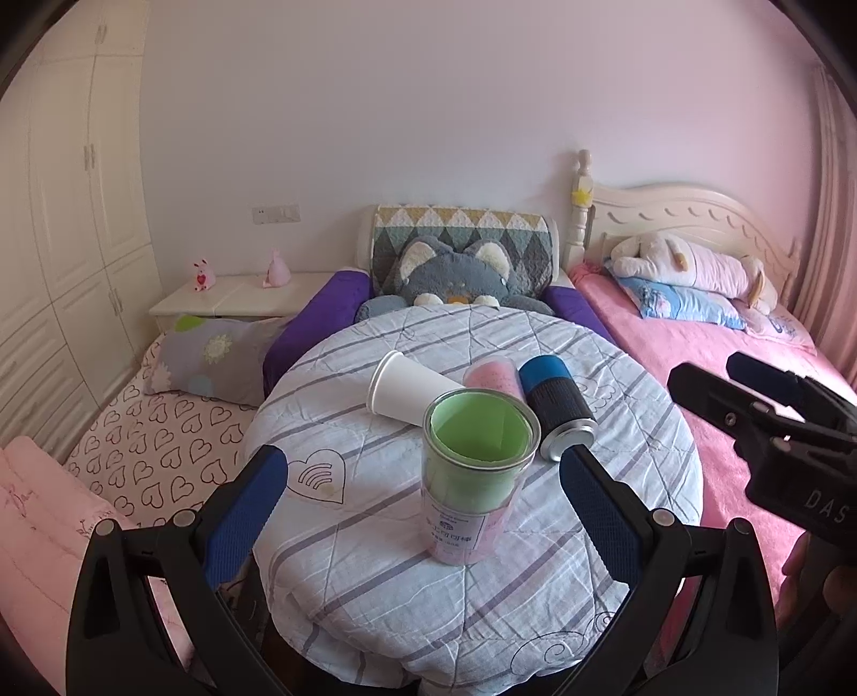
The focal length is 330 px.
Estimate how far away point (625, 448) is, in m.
0.315
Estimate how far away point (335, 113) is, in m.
1.061
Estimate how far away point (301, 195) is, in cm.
126.5
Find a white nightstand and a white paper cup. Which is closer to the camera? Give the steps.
White nightstand: pixel (236, 295), depth ~ 127.6 cm
White paper cup: pixel (403, 387), depth ~ 33.2 cm
Depths: 33.2 < 127.6
Closer: white paper cup
